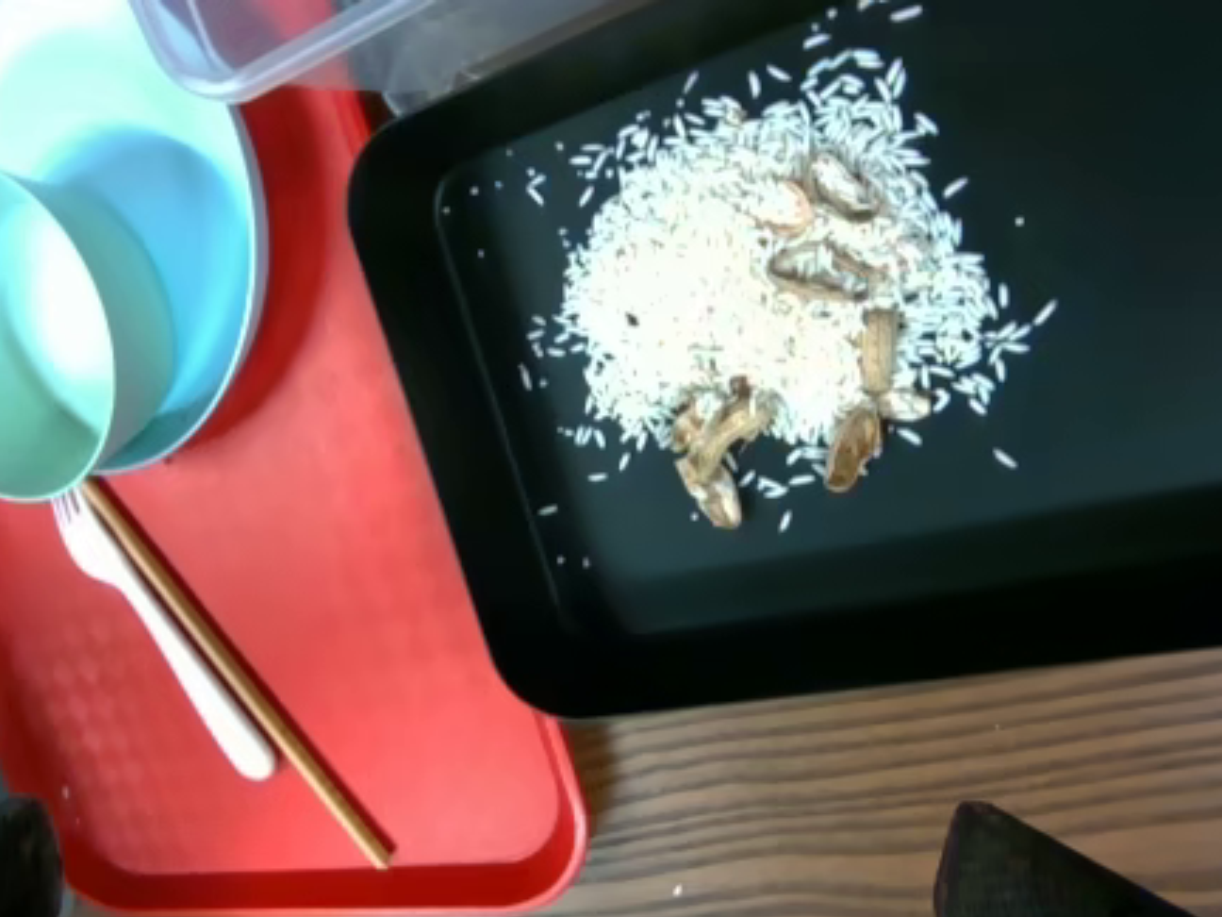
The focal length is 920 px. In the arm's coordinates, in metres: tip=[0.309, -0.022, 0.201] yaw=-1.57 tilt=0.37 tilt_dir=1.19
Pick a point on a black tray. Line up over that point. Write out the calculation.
Black tray: pixel (1180, 128)
Where the gripper would land: (730, 444)
Gap right in the picture ≈ 0.101 m
Gap up in the picture ≈ 0.085 m
Picture right, in the arm's axes = (cos(yaw), sin(yaw)) = (cos(-1.57), sin(-1.57)) = (0.001, -1.000)
Picture up, in the arm's axes = (-sin(yaw), cos(yaw)) = (1.000, 0.001)
Move = gap right × picture right + gap up × picture up = 0.101 × (0.001, -1.000) + 0.085 × (1.000, 0.001) = (0.085, -0.101) m
New position = tip + move = (0.309, -0.022) + (0.085, -0.101) = (0.394, -0.123) m
Length of the move = √(0.085² + (-0.101)²) = 0.132 m
Lined up before the move (within 0.02 m)? 0.132 ≥ 0.02, so no
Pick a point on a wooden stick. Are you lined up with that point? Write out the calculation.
Wooden stick: pixel (120, 525)
Where the gripper would land: (730, 444)
Gap right in the picture ≈ -0.246 m
Gap up in the picture ≈ -0.057 m
Picture right, in the arm's axes = (cos(yaw), sin(yaw)) = (cos(-1.57), sin(-1.57)) = (0.001, -1.000)
Picture up, in the arm's axes = (-sin(yaw), cos(yaw)) = (1.000, 0.001)
Move = gap right × picture right + gap up × picture up = -0.246 × (0.001, -1.000) + (-0.057) × (1.000, 0.001) = (-0.057, 0.246) m
New position = tip + move = (0.309, -0.022) + (-0.057, 0.246) = (0.252, 0.224) m
Length of the move = √((-0.057)² + 0.246²) = 0.253 m
Lined up (within 0.02 m)? 0.253 ≥ 0.02, so no
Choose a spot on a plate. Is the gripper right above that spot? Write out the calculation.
Plate: pixel (26, 86)
Where the gripper would land: (730, 444)
Gap right in the picture ≈ -0.262 m
Gap up in the picture ≈ 0.112 m
Picture right, in the arm's axes = (cos(yaw), sin(yaw)) = (cos(-1.57), sin(-1.57)) = (0.001, -1.000)
Picture up, in the arm's axes = (-sin(yaw), cos(yaw)) = (1.000, 0.001)
Move = gap right × picture right + gap up × picture up = -0.262 × (0.001, -1.000) + 0.112 × (1.000, 0.001) = (0.112, 0.262) m
New position = tip + move = (0.309, -0.022) + (0.112, 0.262) = (0.421, 0.240) m
Length of the move = √(0.112² + 0.262²) = 0.285 m
Lined up (within 0.02 m)? 0.285 ≥ 0.02, so no
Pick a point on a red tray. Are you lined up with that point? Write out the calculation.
Red tray: pixel (289, 519)
Where the gripper would land: (730, 444)
Gap right in the picture ≈ -0.165 m
Gap up in the picture ≈ -0.046 m
Picture right, in the arm's axes = (cos(yaw), sin(yaw)) = (cos(-1.57), sin(-1.57)) = (0.001, -1.000)
Picture up, in the arm's axes = (-sin(yaw), cos(yaw)) = (1.000, 0.001)
Move = gap right × picture right + gap up × picture up = -0.165 × (0.001, -1.000) + (-0.046) × (1.000, 0.001) = (-0.046, 0.165) m
New position = tip + move = (0.309, -0.022) + (-0.046, 0.165) = (0.263, 0.143) m
Length of the move = √((-0.046)² + 0.165²) = 0.171 m
Lined up (within 0.02 m)? 0.171 ≥ 0.02, so no
